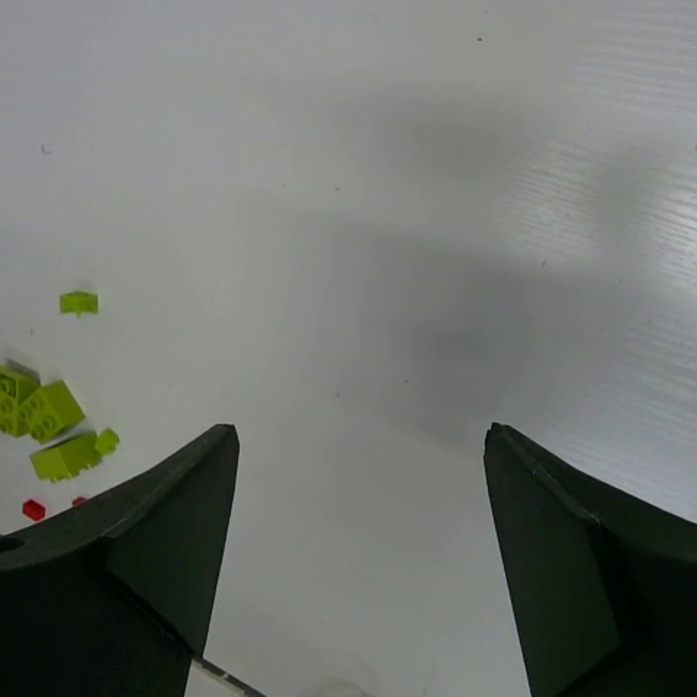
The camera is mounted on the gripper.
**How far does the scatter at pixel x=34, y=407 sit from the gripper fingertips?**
roughly 330mm

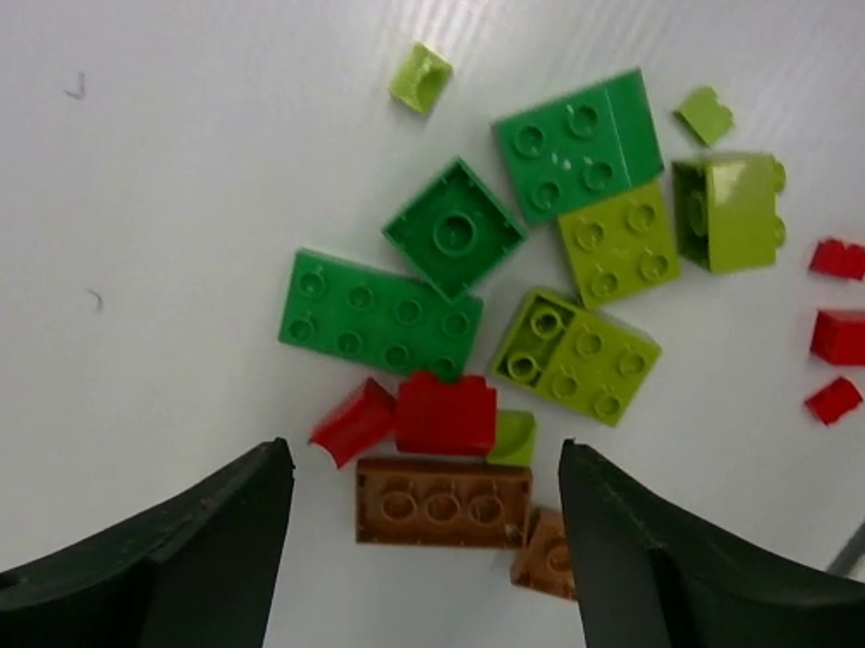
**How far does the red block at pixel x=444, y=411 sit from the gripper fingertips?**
roughly 64mm

